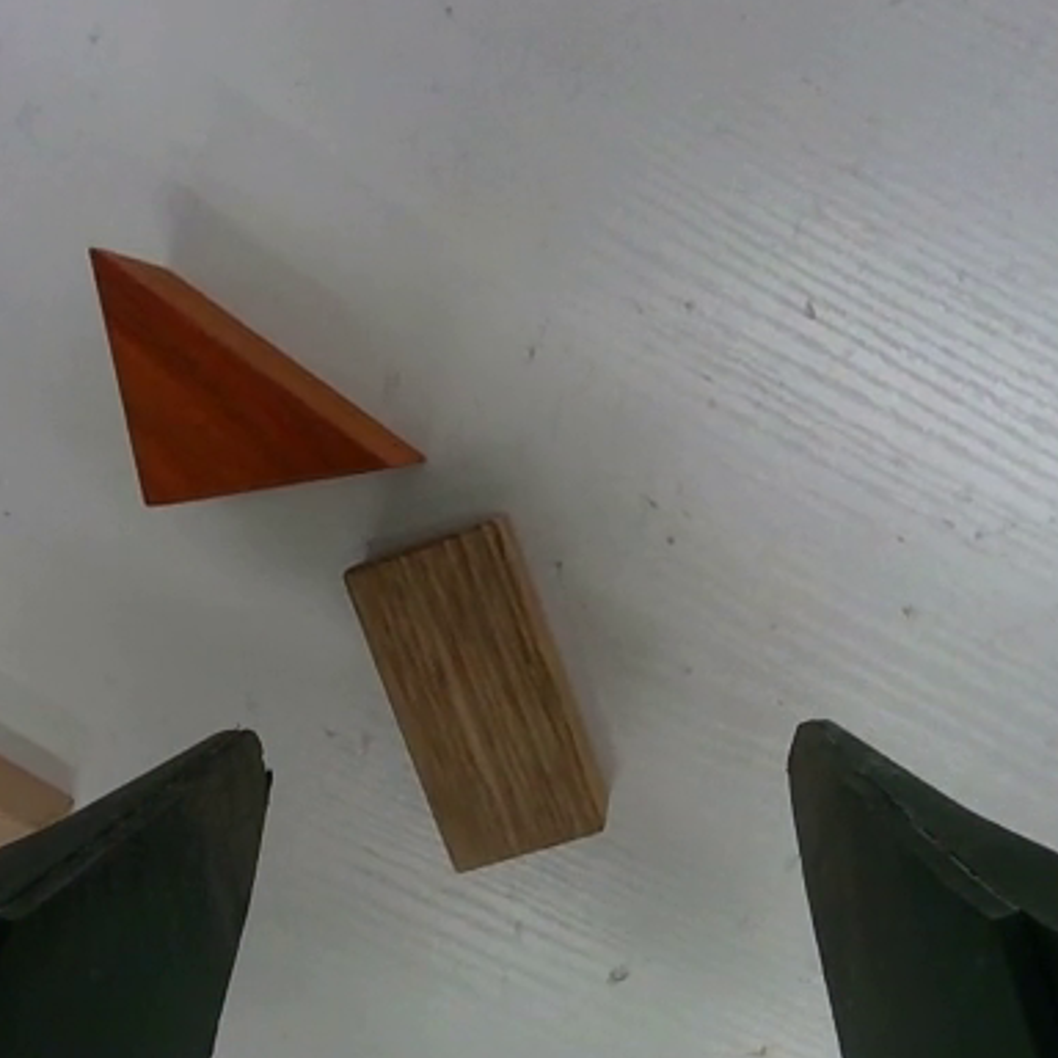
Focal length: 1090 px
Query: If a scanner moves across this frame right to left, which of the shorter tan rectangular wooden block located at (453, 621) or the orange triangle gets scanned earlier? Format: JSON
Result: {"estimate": "the shorter tan rectangular wooden block"}
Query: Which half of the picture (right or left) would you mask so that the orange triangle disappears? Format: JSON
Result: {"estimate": "left"}
